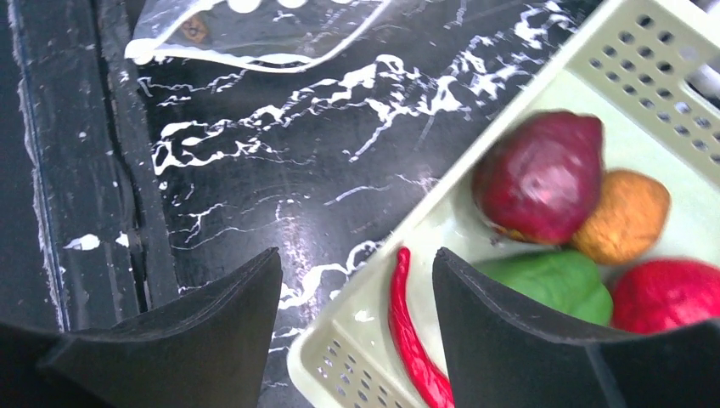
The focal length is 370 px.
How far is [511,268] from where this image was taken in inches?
8.53

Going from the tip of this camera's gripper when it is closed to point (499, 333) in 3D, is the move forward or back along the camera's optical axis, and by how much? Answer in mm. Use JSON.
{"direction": "back", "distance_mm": 72}

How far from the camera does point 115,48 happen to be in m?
0.315

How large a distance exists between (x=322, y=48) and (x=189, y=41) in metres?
0.101

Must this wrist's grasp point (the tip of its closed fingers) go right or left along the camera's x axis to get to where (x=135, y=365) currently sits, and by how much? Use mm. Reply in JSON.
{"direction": "left", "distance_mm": 25}

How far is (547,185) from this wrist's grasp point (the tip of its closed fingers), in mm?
127

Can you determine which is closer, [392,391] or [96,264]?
[392,391]

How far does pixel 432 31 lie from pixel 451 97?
0.056m

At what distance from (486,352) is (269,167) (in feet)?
0.786

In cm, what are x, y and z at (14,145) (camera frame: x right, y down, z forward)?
(-29.3, -5.2, 30.8)

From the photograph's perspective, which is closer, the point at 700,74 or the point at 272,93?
the point at 700,74

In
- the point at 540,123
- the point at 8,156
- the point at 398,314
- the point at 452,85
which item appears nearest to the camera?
the point at 540,123

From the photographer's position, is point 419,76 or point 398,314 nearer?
point 398,314

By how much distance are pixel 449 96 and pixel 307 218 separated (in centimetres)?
14.6

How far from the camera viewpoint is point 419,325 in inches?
10.66

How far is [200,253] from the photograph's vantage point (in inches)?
11.45

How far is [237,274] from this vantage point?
11.2cm

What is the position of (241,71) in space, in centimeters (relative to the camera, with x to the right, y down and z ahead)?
(-9.8, -11.1, 30.1)

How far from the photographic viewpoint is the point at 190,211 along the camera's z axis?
0.294m

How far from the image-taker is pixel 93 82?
314 millimetres

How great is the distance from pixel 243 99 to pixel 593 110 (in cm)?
27.2

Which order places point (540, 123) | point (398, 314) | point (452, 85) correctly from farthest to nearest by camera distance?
point (452, 85) → point (398, 314) → point (540, 123)

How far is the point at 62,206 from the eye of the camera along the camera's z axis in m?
0.304

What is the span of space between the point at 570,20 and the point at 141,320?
34.0cm

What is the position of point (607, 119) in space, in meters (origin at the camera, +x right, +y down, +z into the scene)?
(0.185, -0.066, 0.273)

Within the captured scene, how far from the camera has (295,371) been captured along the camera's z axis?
0.194 metres

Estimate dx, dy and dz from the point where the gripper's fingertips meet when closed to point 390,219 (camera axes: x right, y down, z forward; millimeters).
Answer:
(30, -8, 133)
